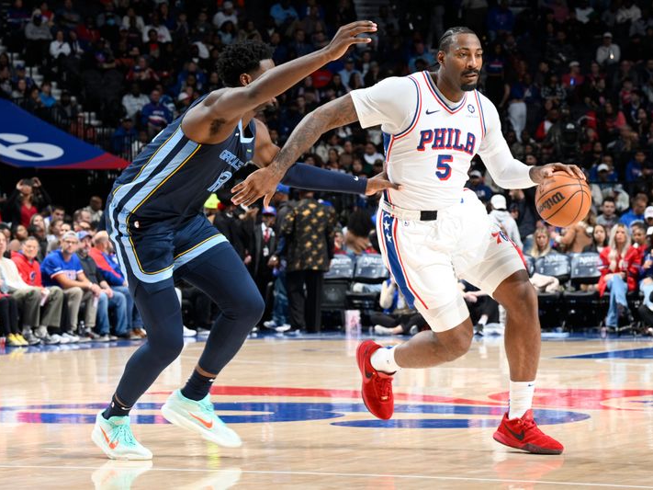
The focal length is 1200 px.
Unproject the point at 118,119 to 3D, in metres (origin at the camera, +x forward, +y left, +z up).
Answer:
(20.92, 3.63, 2.17)

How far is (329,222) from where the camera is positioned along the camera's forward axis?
1611 centimetres

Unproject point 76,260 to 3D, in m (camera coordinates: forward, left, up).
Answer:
(14.80, 3.08, -0.19)

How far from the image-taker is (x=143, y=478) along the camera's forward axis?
5.11 m

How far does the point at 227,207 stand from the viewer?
16.6 metres

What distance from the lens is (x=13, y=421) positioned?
7.12 meters

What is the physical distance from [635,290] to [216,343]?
1025cm

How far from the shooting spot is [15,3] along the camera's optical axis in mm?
22277

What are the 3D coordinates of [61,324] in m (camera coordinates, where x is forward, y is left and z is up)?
(14.78, 3.25, -0.98)

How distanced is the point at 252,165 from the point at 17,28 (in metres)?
5.53

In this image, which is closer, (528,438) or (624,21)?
(528,438)

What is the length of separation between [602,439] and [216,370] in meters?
2.01

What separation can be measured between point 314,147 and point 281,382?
453 inches

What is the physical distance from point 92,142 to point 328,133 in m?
4.13

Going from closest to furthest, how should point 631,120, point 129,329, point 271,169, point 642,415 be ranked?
point 271,169 < point 642,415 < point 129,329 < point 631,120

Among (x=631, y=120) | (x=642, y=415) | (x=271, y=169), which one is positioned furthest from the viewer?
(x=631, y=120)

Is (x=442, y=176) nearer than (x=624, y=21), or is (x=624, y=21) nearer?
(x=442, y=176)

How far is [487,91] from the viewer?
22.2 metres

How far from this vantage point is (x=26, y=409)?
7749 mm

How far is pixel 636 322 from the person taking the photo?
1548cm

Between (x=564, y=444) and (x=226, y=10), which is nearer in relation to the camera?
(x=564, y=444)

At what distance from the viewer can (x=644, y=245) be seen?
50.4 feet

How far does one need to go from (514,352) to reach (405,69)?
680 inches
